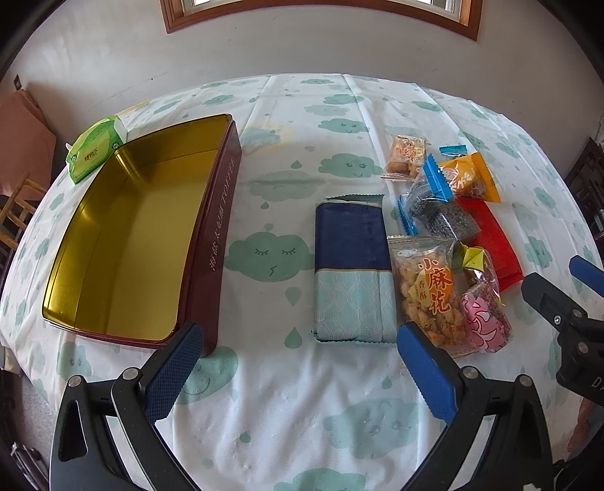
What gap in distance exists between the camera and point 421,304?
135 mm

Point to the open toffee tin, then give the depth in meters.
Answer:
(223,226), 0.182 meters

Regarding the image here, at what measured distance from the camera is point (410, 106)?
12.71 inches

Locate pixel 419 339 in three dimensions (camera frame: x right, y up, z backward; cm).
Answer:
(5.1, -3.5, -8.6)

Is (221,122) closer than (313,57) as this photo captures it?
Yes

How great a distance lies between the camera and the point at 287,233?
190mm

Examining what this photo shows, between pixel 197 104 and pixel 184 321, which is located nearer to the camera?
pixel 184 321

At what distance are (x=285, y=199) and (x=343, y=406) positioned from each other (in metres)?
0.17

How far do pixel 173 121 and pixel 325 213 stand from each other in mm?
357

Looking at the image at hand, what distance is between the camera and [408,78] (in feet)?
2.69

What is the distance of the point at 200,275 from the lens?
132 millimetres

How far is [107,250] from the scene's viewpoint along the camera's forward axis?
19.1 centimetres

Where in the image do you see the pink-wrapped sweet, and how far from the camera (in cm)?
(484, 317), 11.5 cm

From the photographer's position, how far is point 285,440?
113mm

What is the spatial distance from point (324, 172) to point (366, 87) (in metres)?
0.31

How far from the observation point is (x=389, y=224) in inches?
7.53

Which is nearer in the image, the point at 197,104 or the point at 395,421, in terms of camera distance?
the point at 395,421

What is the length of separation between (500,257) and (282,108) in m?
0.35

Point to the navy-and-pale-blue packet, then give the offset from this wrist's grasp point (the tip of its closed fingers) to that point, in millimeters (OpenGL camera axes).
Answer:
(353, 270), offset (35, 26, -23)

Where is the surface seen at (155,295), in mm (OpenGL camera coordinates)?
(-122, -32, -166)
